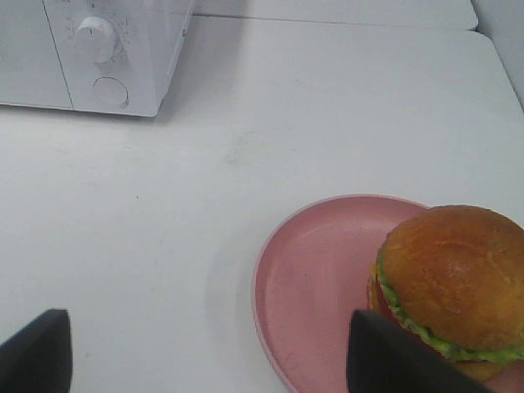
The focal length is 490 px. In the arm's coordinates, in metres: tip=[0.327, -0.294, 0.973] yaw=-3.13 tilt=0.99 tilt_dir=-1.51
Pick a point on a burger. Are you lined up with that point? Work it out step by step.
Burger: at (453, 280)
Where the gripper would land if lowered straight down: below the picture
Offset right in the picture: about 0.136 m
Offset up in the picture: about 0.091 m
Picture right, in the arm's axes = (cos(yaw), sin(yaw)) = (cos(-3.13), sin(-3.13)) = (-1.000, -0.012)
Picture up, in the arm's axes = (-sin(yaw), cos(yaw)) = (0.012, -1.000)
Move = offset right * picture right + offset up * picture up = 0.136 * (-1.000, -0.012) + 0.091 * (0.012, -1.000) = (-0.135, -0.093) m
Goal = tip + move = (0.327, -0.294) + (-0.135, -0.093) = (0.192, -0.387) m
Length of the move = sqrt((-0.135)^2 + (-0.093)^2) = 0.164 m
Lined up (within 0.02 m)? 0.164 >= 0.02, so no
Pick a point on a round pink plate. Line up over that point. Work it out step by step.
Round pink plate: at (314, 283)
Where the gripper would land if lowered straight down: below the picture
Offset right in the picture: about 0.075 m
Offset up in the picture: about 0.144 m
Picture right, in the arm's axes = (cos(yaw), sin(yaw)) = (cos(-3.13), sin(-3.13)) = (-1.000, -0.012)
Picture up, in the arm's axes = (-sin(yaw), cos(yaw)) = (0.012, -1.000)
Move = offset right * picture right + offset up * picture up = 0.075 * (-1.000, -0.012) + 0.144 * (0.012, -1.000) = (-0.073, -0.145) m
Goal = tip + move = (0.327, -0.294) + (-0.073, -0.145) = (0.254, -0.439) m
Length of the move = sqrt((-0.073)^2 + (-0.145)^2) = 0.162 m
Already lined up (within 0.02 m)? 0.162 >= 0.02, so no
